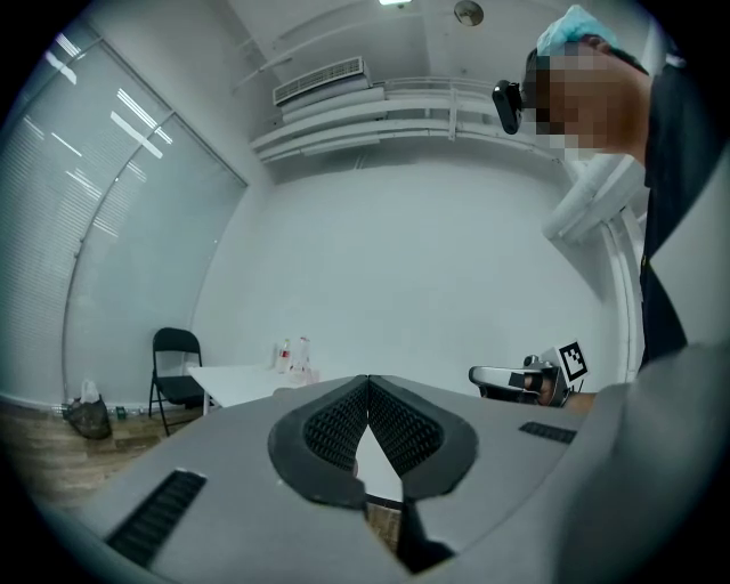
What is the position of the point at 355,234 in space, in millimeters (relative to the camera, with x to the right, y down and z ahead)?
(-79, -434, 1281)

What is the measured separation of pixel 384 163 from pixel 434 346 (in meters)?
1.682

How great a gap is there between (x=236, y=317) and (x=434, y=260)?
1.704 meters

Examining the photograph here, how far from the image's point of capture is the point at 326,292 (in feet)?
3.902

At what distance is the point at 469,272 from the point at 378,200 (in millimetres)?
911

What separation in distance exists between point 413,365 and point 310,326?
0.709 metres

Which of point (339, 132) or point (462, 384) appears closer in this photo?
point (462, 384)

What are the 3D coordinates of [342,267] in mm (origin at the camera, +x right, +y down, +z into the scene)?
(-164, -168, 1219)

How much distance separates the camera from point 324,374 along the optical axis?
1.020m

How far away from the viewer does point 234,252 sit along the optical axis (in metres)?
1.545

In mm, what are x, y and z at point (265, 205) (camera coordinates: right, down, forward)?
(-1206, -1024, 1776)

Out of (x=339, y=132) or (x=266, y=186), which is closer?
(x=339, y=132)

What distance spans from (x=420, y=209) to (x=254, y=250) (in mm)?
1597

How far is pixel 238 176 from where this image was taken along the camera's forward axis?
4.574 ft

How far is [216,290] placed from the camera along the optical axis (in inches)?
54.75

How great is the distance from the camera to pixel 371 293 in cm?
110.8

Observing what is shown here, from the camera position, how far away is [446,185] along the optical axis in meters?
1.219

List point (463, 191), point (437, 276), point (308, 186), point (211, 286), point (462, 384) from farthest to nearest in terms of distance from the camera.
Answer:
point (308, 186) → point (211, 286) → point (463, 191) → point (437, 276) → point (462, 384)

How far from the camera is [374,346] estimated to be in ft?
3.288

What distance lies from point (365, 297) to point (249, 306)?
105.6cm

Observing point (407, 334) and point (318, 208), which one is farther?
point (318, 208)

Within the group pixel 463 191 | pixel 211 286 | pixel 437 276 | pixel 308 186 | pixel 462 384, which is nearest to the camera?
pixel 462 384

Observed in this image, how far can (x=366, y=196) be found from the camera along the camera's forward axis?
1377 mm
